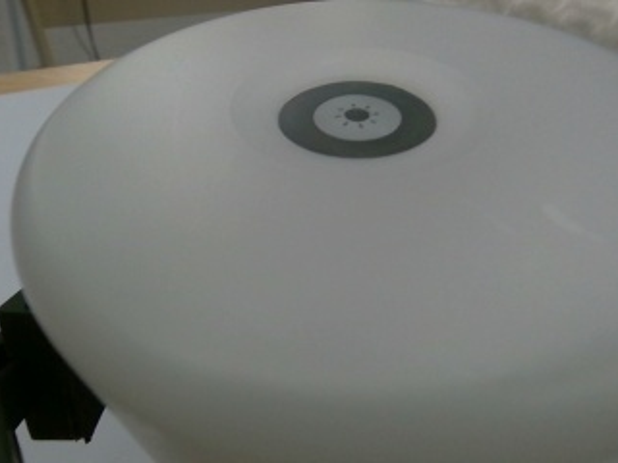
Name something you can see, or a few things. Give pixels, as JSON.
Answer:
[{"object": "grey ring button", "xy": [356, 116]}]

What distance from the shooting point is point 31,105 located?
0.299 metres

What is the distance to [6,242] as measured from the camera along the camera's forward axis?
20.4 cm

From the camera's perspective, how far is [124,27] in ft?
4.643

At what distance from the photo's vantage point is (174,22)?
1.490 meters

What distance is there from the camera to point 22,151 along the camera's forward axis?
0.260 m

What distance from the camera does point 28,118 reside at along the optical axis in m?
0.286

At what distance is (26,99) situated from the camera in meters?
0.304
